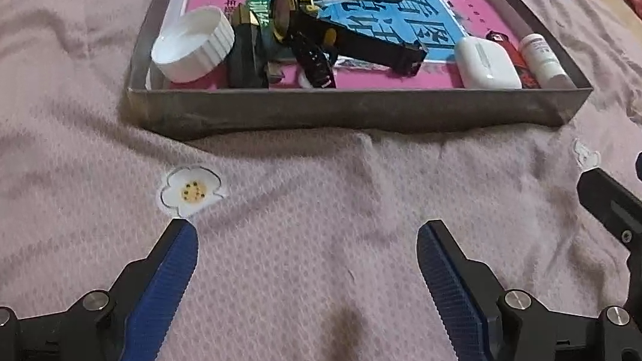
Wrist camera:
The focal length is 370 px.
Can you estimate how wide the white ribbed cap actually is?
=> About 0.049 m.
Can you estimate how far the bed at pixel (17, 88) is from the white ribbed cap at pixel (194, 46)?
=> About 0.134 m.
What's the camera's distance to the shallow grey cardboard tray?
=> About 0.195 m.
